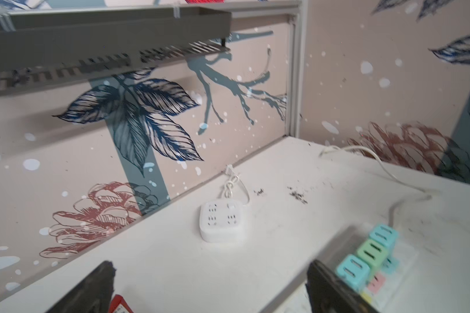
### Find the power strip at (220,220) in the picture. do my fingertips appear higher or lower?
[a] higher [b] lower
b

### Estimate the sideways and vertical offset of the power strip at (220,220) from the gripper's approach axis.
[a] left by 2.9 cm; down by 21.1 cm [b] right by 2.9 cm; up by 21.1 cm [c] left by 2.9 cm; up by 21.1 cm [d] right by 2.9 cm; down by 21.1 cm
d

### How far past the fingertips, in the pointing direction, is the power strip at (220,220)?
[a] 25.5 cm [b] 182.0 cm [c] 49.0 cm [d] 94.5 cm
a

